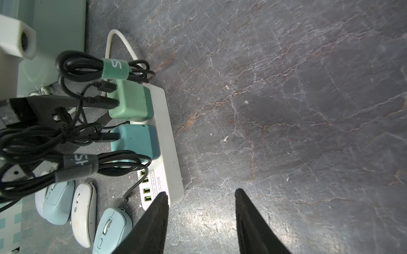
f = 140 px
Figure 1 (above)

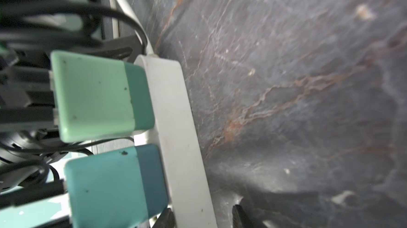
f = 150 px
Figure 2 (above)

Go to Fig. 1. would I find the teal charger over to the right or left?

left

